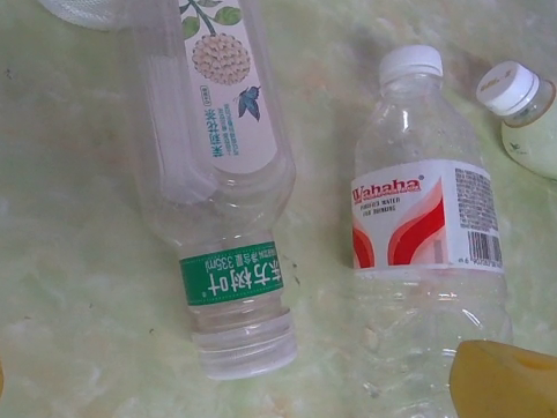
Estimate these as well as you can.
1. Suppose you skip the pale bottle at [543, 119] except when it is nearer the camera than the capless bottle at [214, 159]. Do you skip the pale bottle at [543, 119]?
Yes
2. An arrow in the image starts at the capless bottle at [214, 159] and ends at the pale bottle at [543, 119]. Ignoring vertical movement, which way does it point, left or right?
Right
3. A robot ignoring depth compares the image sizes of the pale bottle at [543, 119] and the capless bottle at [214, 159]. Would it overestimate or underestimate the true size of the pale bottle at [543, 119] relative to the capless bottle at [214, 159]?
Underestimate
